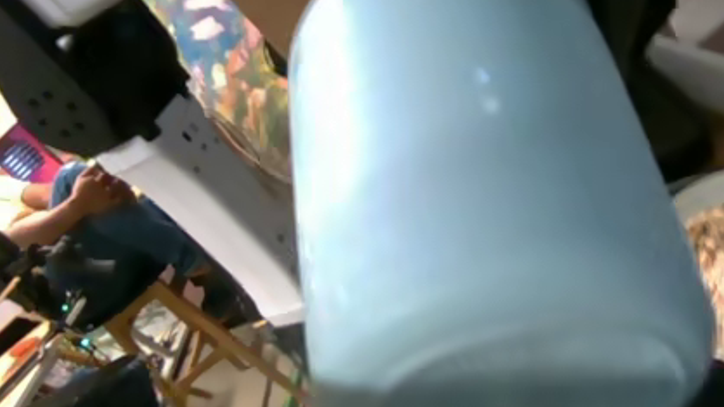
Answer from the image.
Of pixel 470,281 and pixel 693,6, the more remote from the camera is pixel 693,6.
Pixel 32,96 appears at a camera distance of thirty-five centimetres.
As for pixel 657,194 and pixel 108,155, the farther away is pixel 108,155.
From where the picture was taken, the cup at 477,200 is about seven centimetres away.
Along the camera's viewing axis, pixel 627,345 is seven centimetres out.
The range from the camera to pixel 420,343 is seven centimetres.
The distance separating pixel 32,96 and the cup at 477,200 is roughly thirty-five centimetres.
